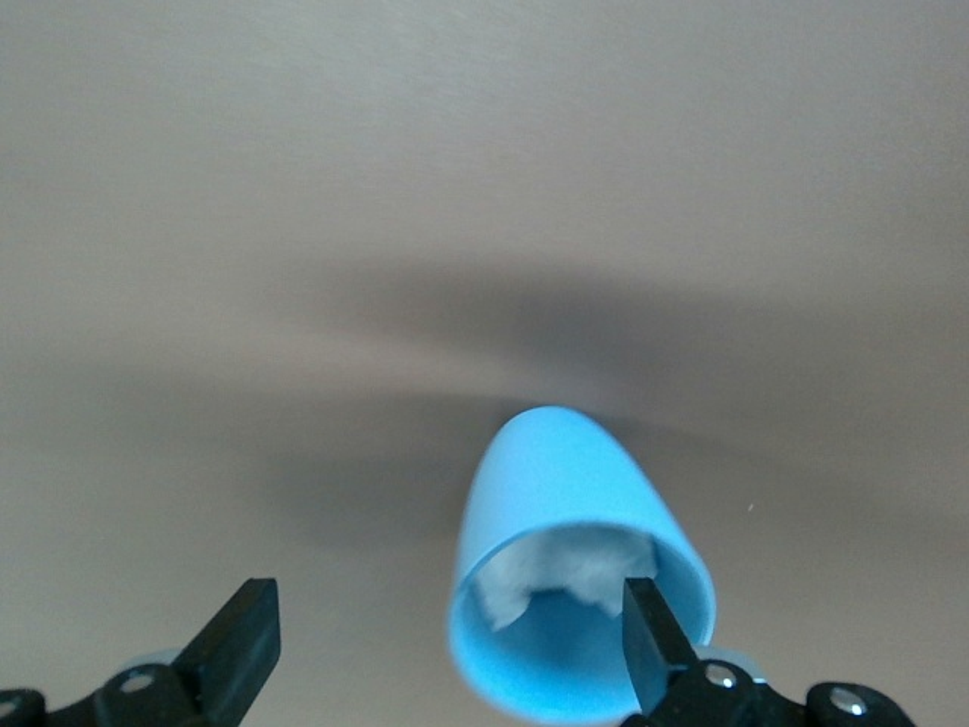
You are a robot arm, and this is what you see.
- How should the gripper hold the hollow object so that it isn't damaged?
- Grip its wall gently, without squeezing hard.
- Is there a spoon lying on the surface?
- No, there is no spoon in view.
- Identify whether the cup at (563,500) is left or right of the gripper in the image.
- right
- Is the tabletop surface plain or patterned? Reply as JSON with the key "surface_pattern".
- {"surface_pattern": "plain"}
